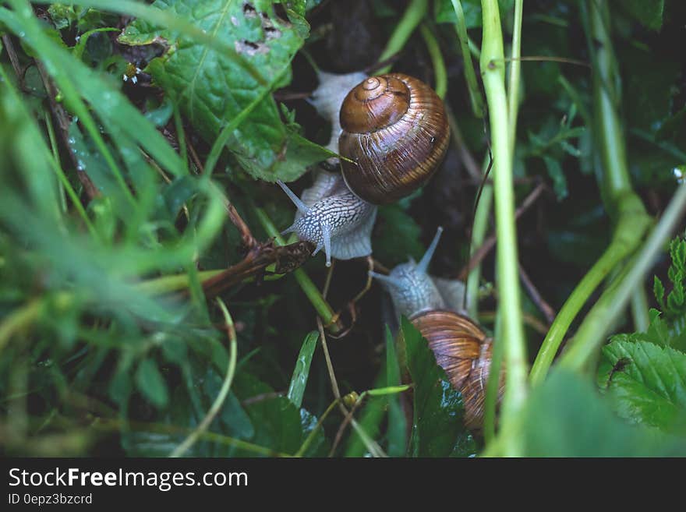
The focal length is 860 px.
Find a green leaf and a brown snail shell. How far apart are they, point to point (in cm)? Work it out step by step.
Green leaf: pixel (434, 404), depth ≈ 23.6 cm
Brown snail shell: pixel (391, 137), depth ≈ 26.5 cm
Offset across the image ≈ 7.8 cm
Depth offset = 26.5 - 23.6 = 2.9 cm
Distance = √(offset across the image² + depth offset²) = √(7.8² + 2.9²) = 8.3 cm
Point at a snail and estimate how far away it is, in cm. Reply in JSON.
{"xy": [444, 330], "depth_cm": 27.1}
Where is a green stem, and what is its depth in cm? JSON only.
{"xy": [593, 280], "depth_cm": 25.8}
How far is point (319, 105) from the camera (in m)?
0.287
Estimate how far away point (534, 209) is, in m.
0.325
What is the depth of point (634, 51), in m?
0.303
